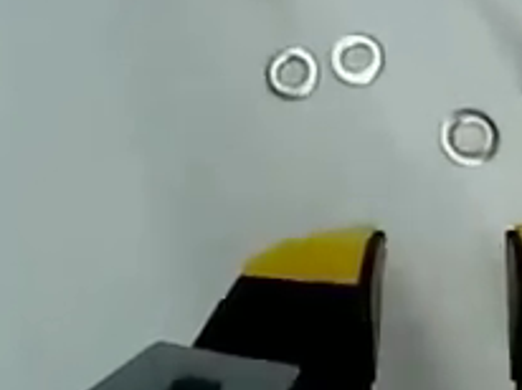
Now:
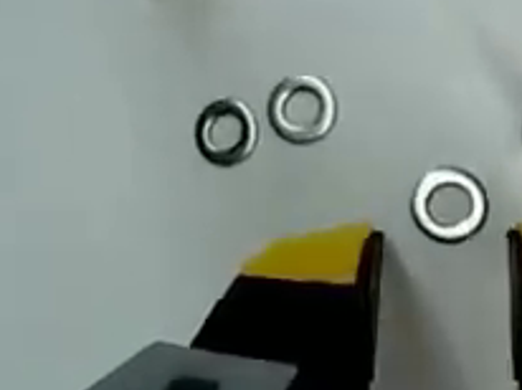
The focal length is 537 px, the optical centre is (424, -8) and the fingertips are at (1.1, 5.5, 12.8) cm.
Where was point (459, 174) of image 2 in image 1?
[476, 116]
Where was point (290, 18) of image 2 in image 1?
out of view
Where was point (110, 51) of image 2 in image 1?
[189, 6]
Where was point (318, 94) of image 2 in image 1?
[369, 50]
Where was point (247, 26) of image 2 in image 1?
out of view
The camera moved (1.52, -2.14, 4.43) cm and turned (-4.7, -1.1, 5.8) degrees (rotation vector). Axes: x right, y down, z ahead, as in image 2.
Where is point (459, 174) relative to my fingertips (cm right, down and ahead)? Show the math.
Same point in image 1: (476, 116)
Lens distortion: small
Without the rotation = (476, 116) rotated by (4.7, 1.1, -5.8) degrees = (495, 64)
Shift in y = 64 - 174 = -110 px
Pixels from centre = 64 - (-8) = 72 px
Depth = (focal length * move down - pixels from centre * move ahead) / shift = (537 * (-2.14) - 72 * 4.43) / (-110) = (-1149.18 - 318.96) / (-110) = -1468.14 / (-110) = 13.3 cm
Right of the camera ≈ 0.9 cm
Down from the camera ≈ 4.8 cm
Offset = (right, down, depth) - fingertips = (0.9, 4.8, 13.3) - (1.1, 5.5, 12.8) = (-0.2, -0.7, 0.5) cm
Would closing now pinch that exact spot? maybe
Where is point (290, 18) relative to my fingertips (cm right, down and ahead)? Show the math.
Same point in image 1: out of view, so can't triangulate
Depth ≈ 15.5 cm
Right of the camera = (x - centre x) * depth / focal length = (290 - 424) * 15.5 / 537 = -3.9 cm
Down from the camera = (y - centre y) * depth / focal length = (18 - (-8)) * 15.5 / 537 = 0.8 cm
Offset = (right, down, depth) - fingertips = (-3.9, 0.8, 15.5) - (1.1, 5.5, 12.8) = (-5.0, -4.7, 2.7) cm
Would closing now pinch that exact spot? no
